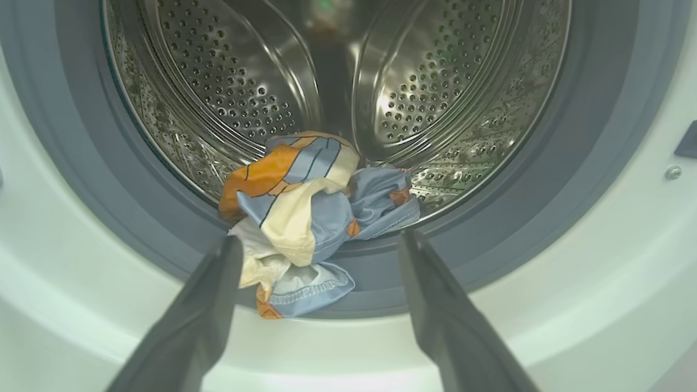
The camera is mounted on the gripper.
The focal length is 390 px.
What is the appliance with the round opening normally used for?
Washing laundry
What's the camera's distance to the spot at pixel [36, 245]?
0.238 metres, roughly.
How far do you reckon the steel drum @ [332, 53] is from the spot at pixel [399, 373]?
That's roughly 0.409 metres.
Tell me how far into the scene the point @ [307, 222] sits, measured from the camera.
0.264 metres or so.
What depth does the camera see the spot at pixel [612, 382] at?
The spot at pixel [612, 382] sits about 0.327 metres away.
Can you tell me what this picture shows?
A gripper reaches toward a bunched-up blue, cream and orange piece of fabric hanging over the rim of a front-loading washing machine's metal drum.
